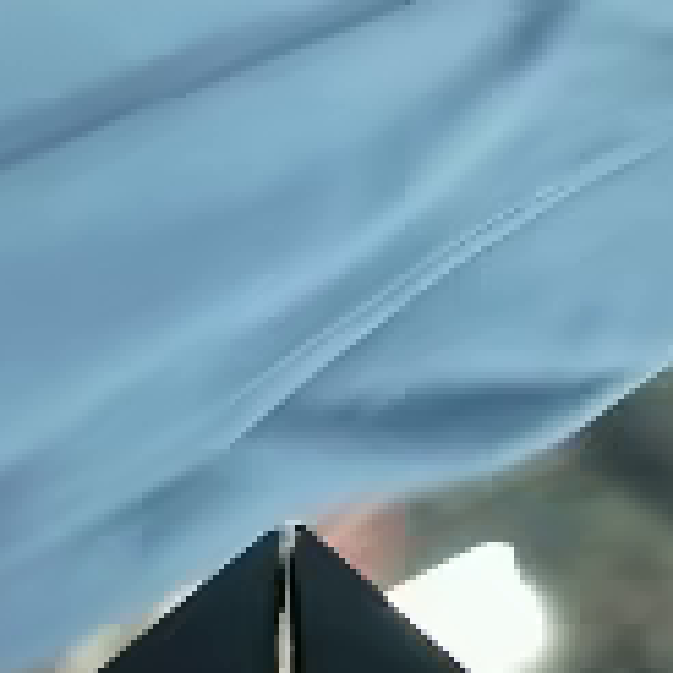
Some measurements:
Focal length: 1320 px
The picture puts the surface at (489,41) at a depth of 29.3 centimetres.
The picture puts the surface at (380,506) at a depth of 32.1 centimetres.
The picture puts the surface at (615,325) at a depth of 33.7 centimetres.
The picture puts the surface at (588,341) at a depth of 33.5 centimetres.
